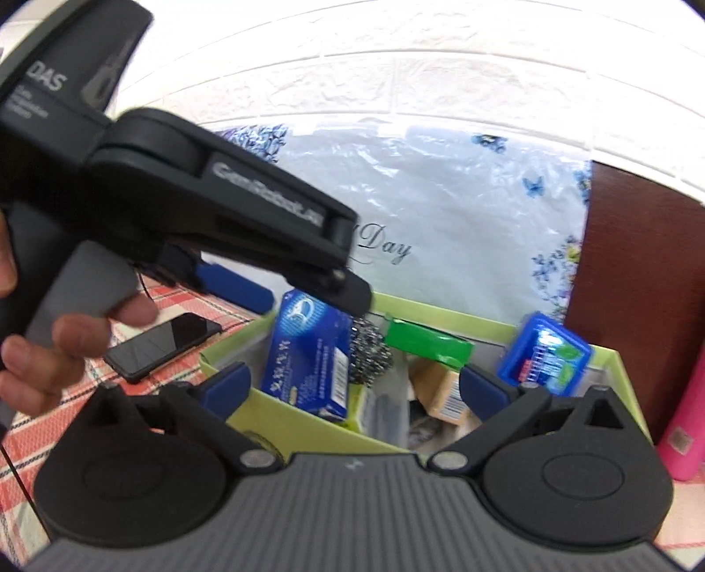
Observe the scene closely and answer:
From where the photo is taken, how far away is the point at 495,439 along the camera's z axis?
0.206 ft

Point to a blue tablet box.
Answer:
(304, 357)

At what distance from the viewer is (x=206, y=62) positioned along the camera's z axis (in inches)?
18.66

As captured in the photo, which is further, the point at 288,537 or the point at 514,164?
the point at 514,164

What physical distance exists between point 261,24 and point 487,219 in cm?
47.1

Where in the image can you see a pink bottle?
(688, 423)

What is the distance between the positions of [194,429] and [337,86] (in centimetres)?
41.8

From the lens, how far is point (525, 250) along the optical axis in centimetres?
28.6

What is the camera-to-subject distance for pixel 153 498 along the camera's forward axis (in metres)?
0.04

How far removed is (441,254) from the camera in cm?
33.2

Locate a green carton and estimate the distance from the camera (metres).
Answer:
(428,343), 0.250 metres

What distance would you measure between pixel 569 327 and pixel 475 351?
4.14 inches

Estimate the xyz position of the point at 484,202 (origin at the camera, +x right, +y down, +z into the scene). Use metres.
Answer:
(0.128, -0.081, 0.297)

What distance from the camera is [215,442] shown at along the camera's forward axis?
60 mm

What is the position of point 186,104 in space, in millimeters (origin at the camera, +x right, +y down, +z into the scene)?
(-335, -362, 522)

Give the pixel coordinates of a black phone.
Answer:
(163, 343)

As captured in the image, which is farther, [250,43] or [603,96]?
[250,43]

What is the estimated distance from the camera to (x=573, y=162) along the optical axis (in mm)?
258

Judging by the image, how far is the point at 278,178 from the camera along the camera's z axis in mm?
97

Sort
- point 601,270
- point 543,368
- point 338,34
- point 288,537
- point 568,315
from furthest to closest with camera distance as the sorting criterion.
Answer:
point 338,34, point 568,315, point 601,270, point 543,368, point 288,537

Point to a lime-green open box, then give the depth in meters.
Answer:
[440,314], 0.311 meters

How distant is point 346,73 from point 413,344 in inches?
13.25

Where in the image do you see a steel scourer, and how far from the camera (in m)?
(370,348), 0.257 m
